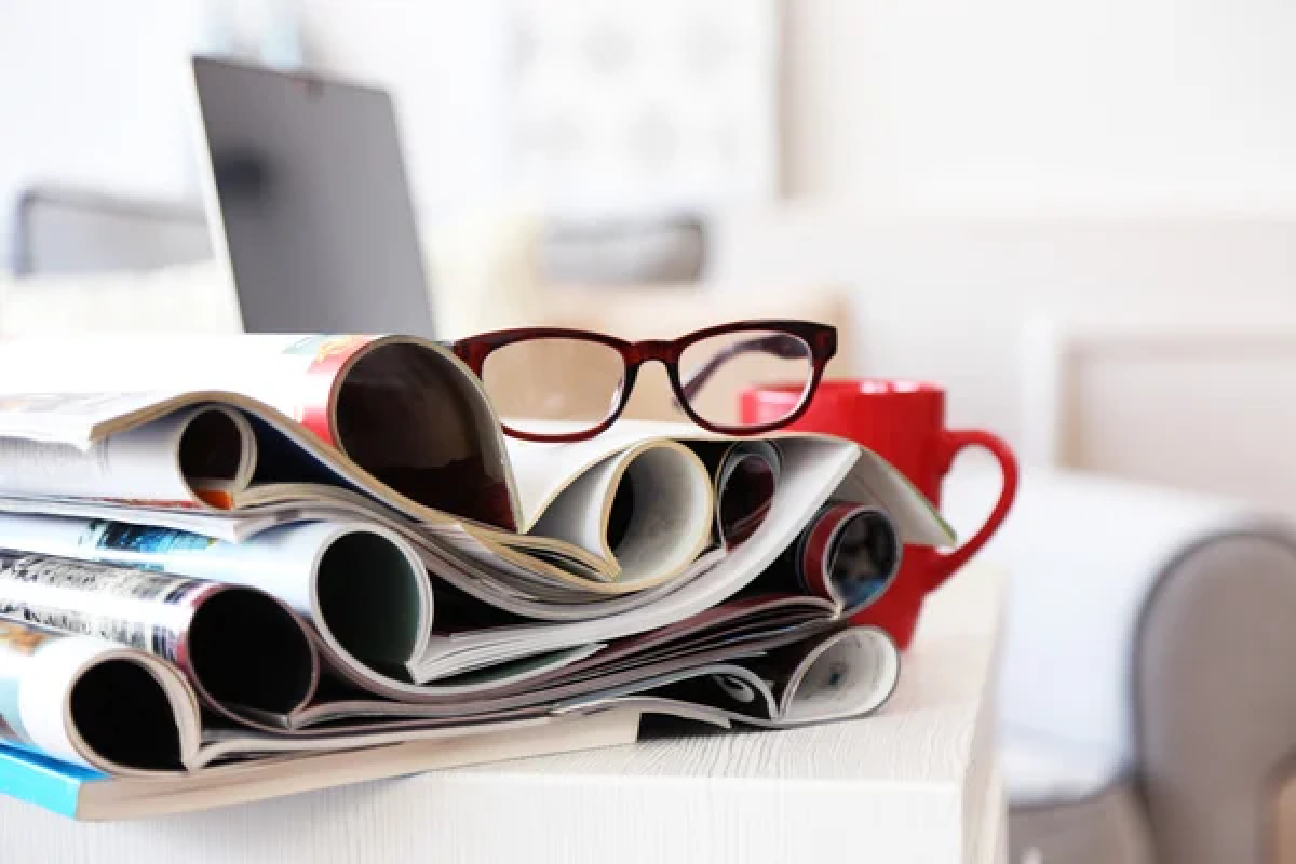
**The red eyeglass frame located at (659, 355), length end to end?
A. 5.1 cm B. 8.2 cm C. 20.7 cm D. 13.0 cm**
D.

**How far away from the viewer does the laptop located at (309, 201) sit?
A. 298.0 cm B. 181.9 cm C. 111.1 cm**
C.

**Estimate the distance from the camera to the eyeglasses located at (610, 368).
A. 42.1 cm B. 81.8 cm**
B.

